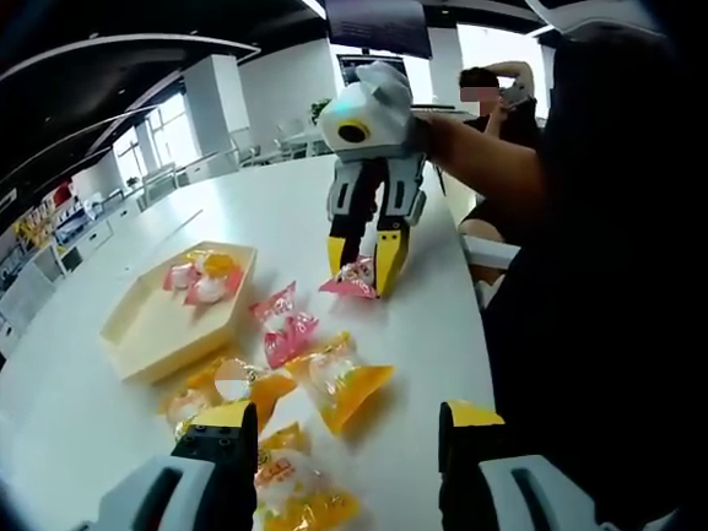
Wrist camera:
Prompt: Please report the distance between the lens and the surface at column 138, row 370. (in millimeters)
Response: 136mm.

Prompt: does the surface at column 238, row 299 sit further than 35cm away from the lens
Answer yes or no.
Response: No.

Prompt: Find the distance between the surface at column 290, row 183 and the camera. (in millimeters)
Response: 615mm.

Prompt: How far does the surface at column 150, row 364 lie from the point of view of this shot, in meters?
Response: 0.14m.

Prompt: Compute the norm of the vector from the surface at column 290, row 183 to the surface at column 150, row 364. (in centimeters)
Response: 55cm.

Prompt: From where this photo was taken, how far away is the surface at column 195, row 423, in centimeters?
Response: 7cm.

